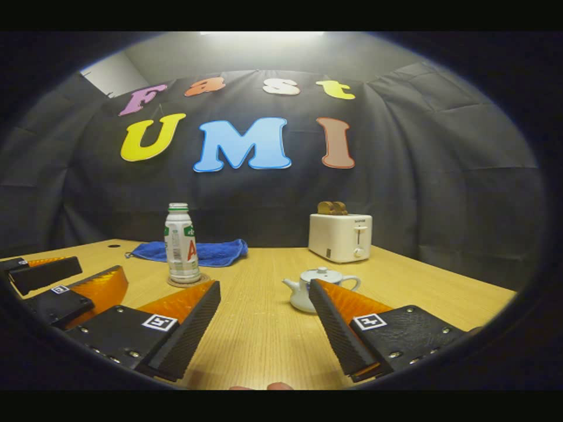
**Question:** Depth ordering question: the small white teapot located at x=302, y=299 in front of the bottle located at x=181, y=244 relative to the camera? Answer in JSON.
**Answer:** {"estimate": true}

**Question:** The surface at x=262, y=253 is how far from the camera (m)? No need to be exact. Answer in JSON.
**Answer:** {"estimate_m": 0.60}

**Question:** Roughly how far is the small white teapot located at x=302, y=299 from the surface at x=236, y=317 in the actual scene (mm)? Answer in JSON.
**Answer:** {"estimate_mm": 102}

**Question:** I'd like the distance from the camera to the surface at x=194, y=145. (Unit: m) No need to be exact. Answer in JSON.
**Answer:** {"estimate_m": 0.60}

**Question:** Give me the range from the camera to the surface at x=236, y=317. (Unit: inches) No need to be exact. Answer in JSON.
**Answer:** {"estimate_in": 8}

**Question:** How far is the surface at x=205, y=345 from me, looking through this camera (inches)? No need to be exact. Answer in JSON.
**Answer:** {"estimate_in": 5}

